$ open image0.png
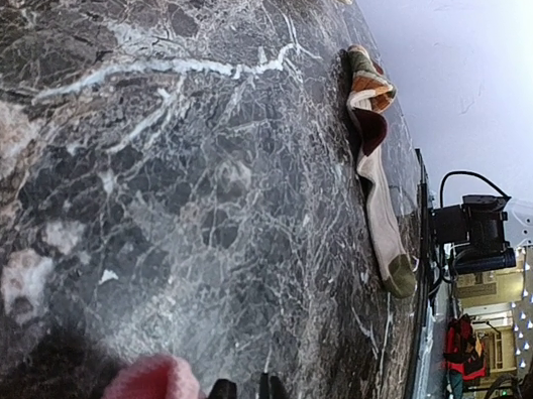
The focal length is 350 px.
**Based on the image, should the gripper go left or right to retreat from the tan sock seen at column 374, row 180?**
Left

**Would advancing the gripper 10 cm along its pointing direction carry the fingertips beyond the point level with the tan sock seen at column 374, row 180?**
No

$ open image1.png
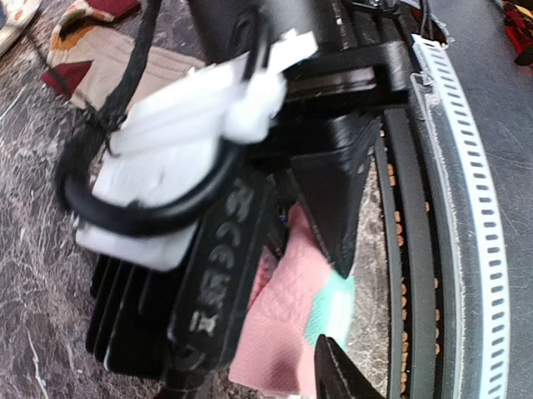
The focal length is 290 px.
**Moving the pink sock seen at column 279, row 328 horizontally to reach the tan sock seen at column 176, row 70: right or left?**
Left

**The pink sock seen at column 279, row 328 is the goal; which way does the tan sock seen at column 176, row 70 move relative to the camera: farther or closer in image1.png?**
Closer

